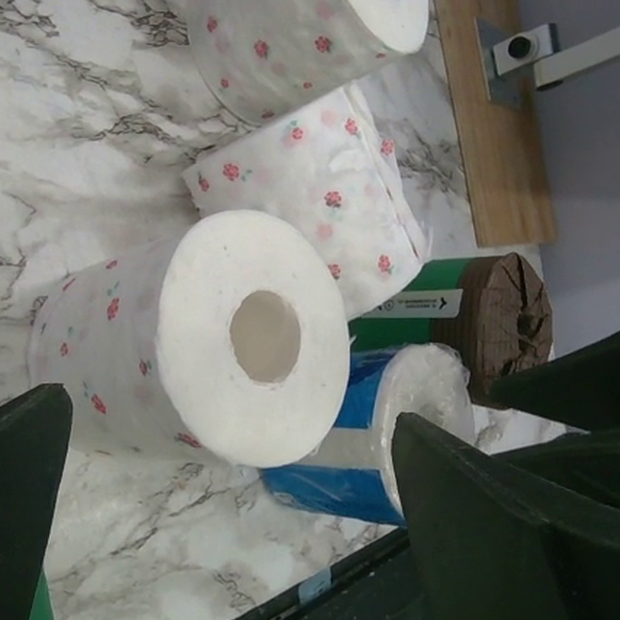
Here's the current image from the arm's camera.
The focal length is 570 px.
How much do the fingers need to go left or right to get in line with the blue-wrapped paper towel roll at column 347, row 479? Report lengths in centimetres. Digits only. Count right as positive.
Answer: +6.2
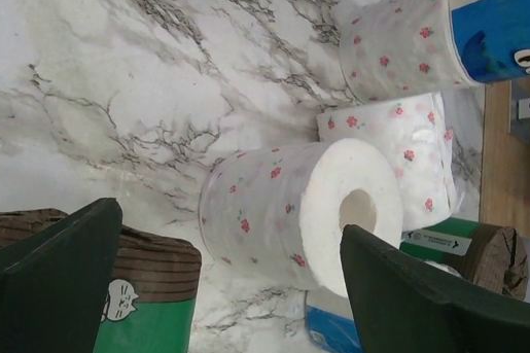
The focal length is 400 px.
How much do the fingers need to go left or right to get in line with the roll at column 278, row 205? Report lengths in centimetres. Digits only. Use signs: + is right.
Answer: +3.0
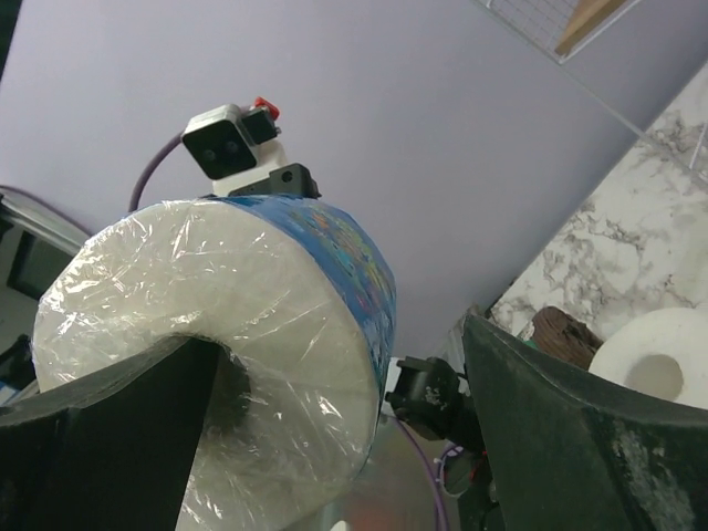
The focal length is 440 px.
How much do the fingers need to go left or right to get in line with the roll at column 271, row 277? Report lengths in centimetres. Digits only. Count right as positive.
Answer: -1.7
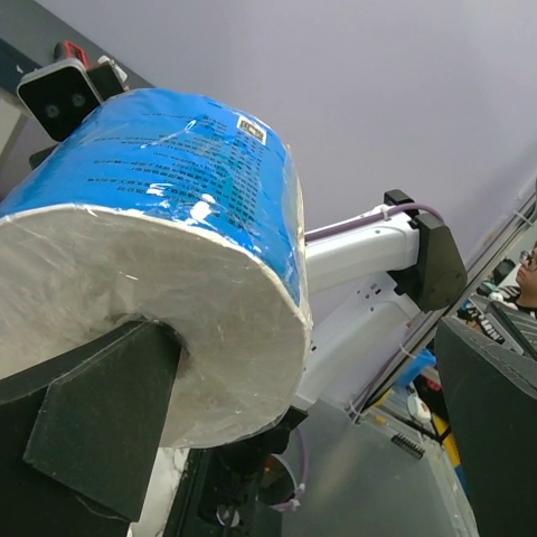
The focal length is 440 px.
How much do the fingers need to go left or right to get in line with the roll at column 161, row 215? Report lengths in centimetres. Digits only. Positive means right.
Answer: -3.4
